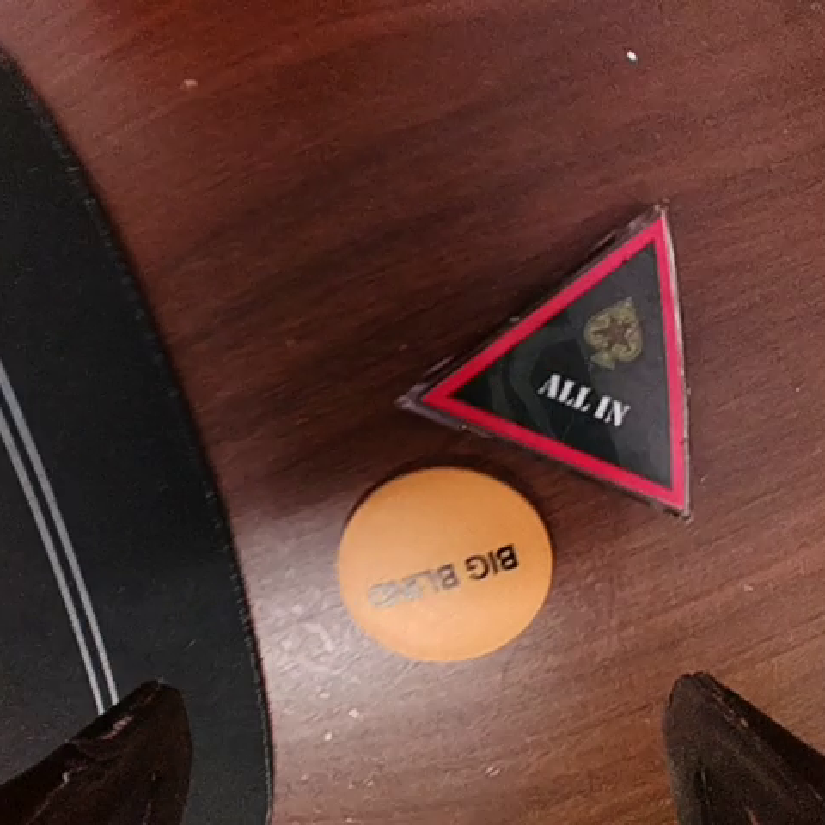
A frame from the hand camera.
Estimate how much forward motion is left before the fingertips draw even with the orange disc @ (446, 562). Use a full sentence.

The approach-axis offset between the TCP and the orange disc @ (446, 562) is 3.9 cm.

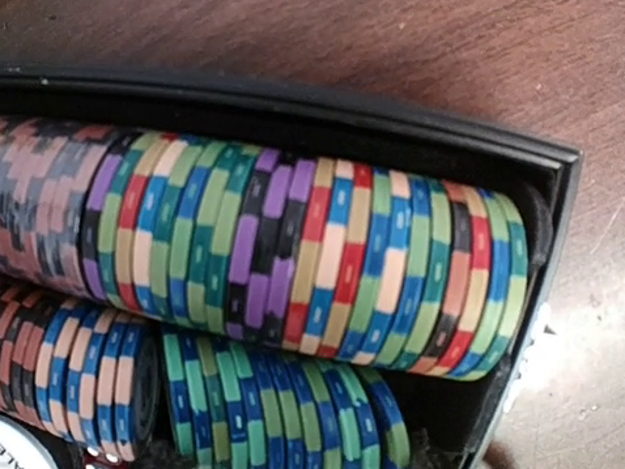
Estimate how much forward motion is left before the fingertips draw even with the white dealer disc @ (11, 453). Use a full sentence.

The approach-axis offset between the TCP and the white dealer disc @ (11, 453) is 2.7 cm.

